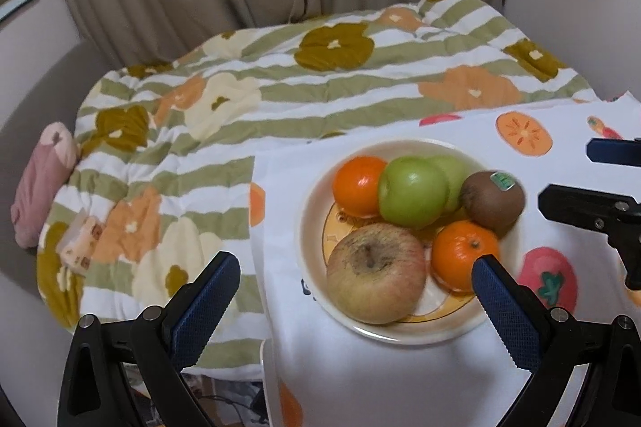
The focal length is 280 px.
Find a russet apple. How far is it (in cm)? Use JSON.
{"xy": [375, 273], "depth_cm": 16.4}
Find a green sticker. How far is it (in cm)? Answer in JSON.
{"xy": [503, 181], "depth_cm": 18.8}
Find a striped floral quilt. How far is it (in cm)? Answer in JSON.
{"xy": [314, 81], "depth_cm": 73.5}
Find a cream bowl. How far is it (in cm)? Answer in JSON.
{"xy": [314, 216], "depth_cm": 24.8}
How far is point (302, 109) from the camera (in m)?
0.68
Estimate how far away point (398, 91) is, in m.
0.67
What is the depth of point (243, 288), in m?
0.44
